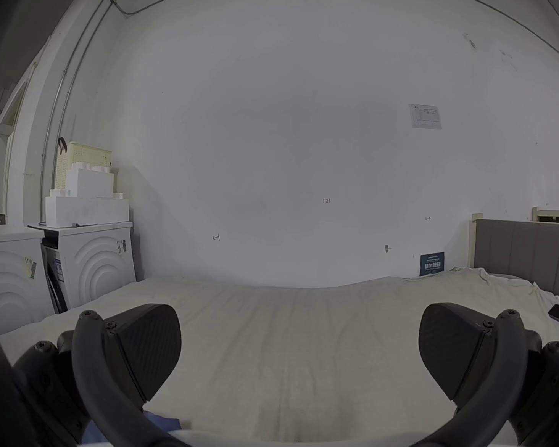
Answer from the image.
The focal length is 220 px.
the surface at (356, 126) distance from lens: 109.5 centimeters
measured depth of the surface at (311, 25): 106.3 centimeters
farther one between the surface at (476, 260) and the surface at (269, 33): the surface at (269, 33)
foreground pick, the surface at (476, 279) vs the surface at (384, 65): the surface at (476, 279)
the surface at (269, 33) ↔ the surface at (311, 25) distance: 30.1 centimeters
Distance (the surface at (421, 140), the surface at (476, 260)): 81.5 centimeters
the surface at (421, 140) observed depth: 104.1 centimeters
